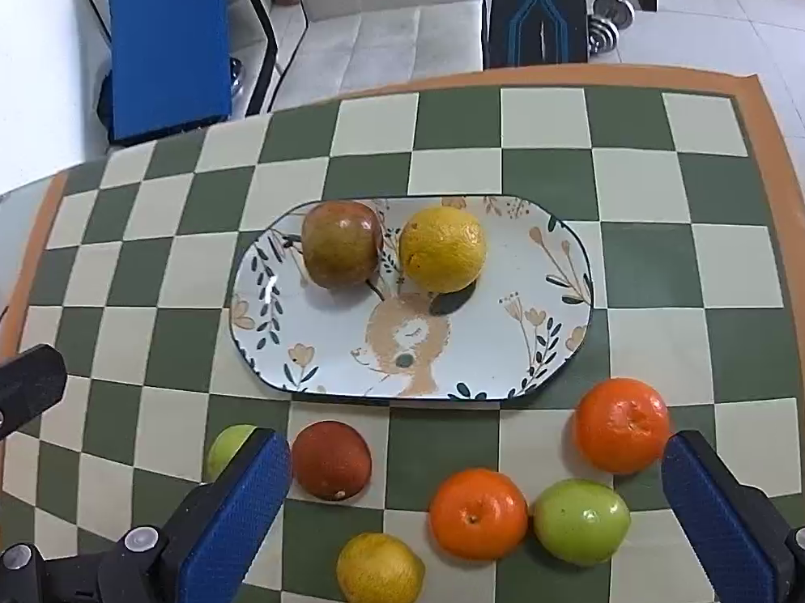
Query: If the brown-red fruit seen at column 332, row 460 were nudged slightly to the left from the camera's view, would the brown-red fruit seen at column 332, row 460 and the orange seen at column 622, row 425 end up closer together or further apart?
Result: further apart
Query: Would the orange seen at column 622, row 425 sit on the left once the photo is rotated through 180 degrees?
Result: yes
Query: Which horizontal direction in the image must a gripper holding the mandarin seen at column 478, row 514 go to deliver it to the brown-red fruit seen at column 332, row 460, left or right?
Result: left
